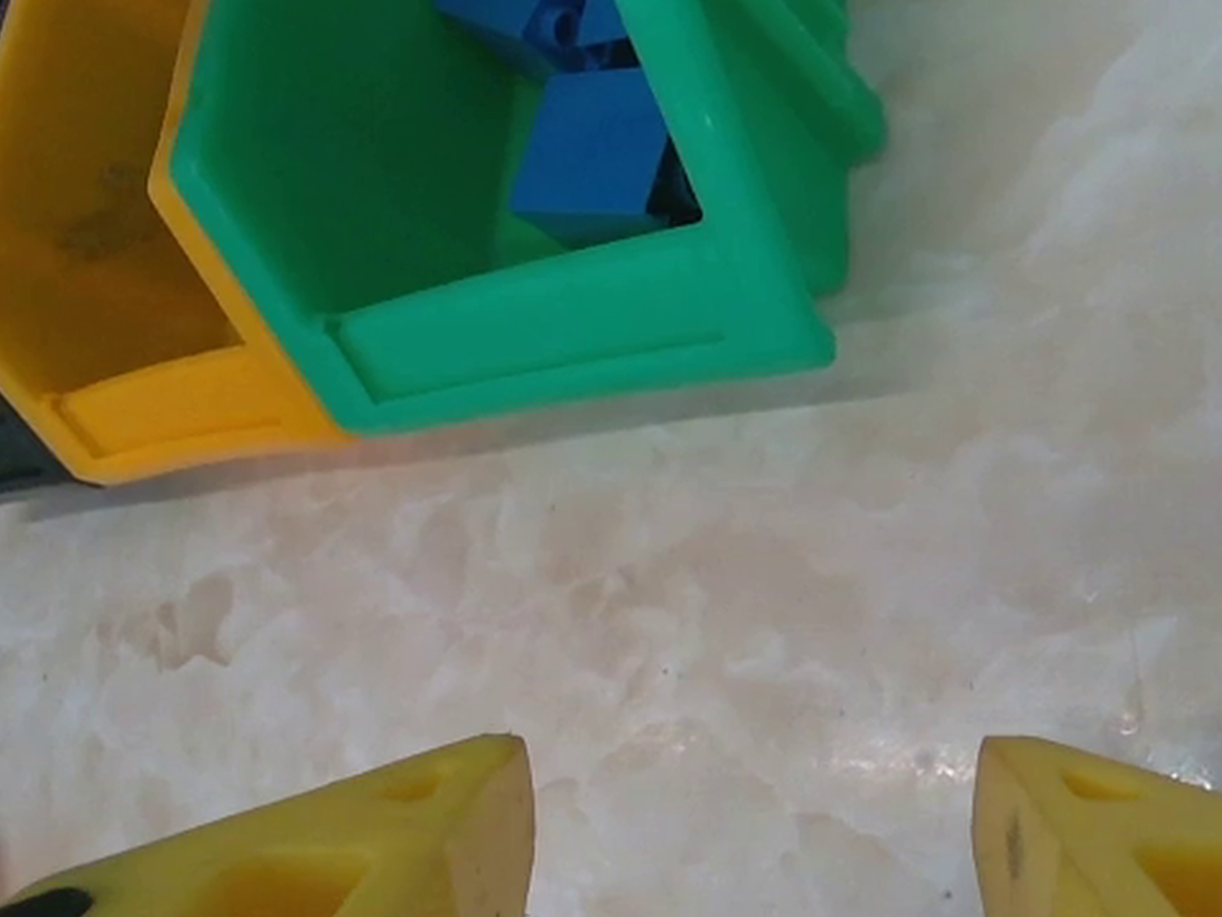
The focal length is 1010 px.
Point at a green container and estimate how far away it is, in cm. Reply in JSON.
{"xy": [355, 131], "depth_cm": 22.3}
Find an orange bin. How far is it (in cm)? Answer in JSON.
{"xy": [146, 370], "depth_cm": 25.1}
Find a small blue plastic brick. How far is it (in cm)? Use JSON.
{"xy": [586, 187], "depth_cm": 19.7}
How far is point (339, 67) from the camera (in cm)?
22.1
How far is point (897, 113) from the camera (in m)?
0.205
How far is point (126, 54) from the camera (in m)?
0.303
